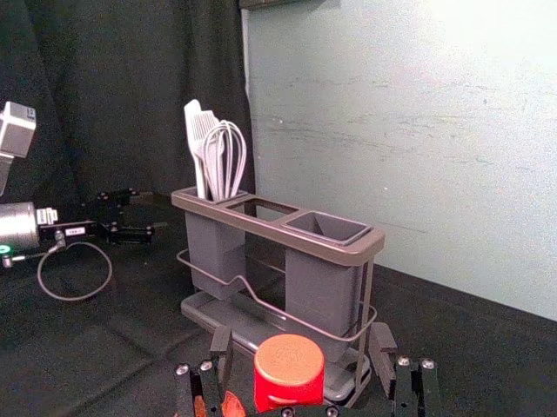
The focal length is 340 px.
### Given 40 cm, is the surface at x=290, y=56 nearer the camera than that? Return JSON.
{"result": false}

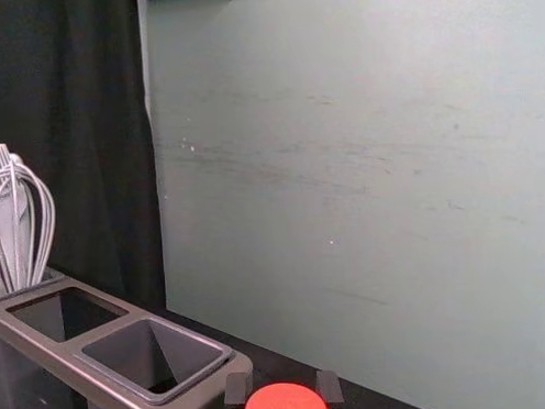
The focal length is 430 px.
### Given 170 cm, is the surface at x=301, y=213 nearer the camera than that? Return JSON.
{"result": true}

